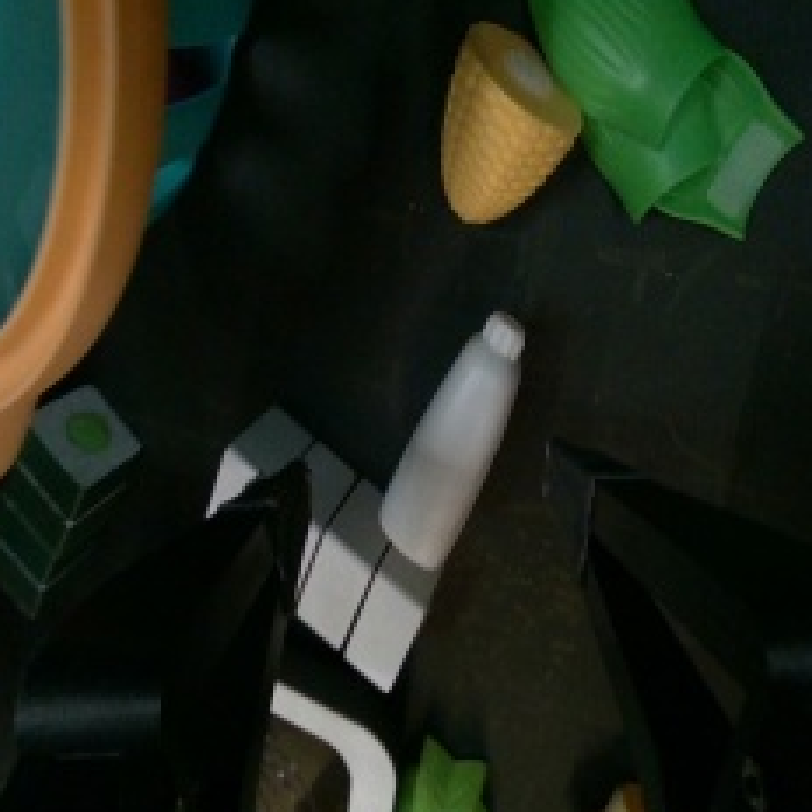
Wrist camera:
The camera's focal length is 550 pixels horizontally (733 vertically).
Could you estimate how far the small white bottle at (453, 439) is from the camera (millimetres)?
176 millimetres
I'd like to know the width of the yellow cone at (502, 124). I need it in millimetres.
38 millimetres
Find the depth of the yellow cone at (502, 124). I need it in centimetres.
15.0 centimetres
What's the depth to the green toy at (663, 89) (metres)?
0.149 metres
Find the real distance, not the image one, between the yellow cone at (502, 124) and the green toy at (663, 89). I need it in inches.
1.8 inches
